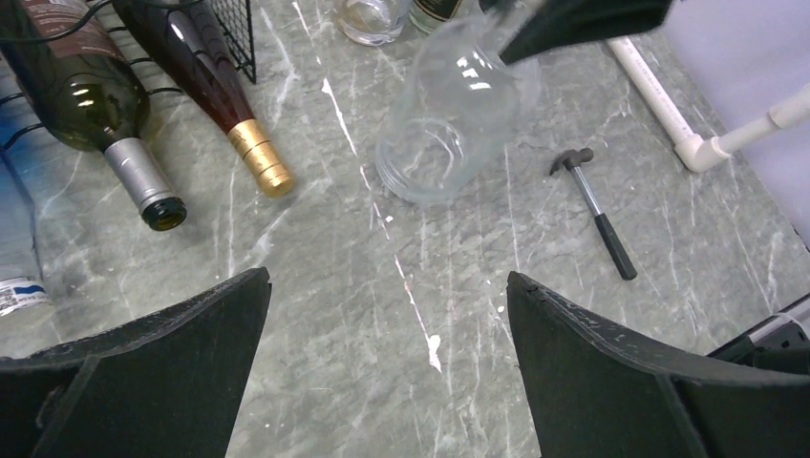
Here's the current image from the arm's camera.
[request] Counting pixel columns from the left edge, does the black cap at pixel (164, 214) come after the middle column?
[reply] no
[request] If the wine bottle at pixel (79, 85) must end up exactly halfway across the photo, which way does it travel, left or right?
[reply] right
